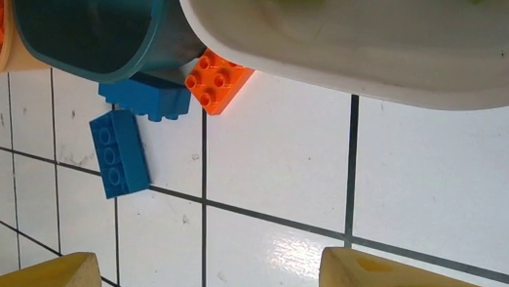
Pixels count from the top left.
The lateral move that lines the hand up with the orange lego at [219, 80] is ten millimetres to the right.
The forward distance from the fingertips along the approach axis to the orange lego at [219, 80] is one hundred fifty-seven millimetres.
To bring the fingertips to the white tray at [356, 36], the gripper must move seventy-six millimetres to the right, twenty-eight millimetres up and one hundred twenty-four millimetres forward.
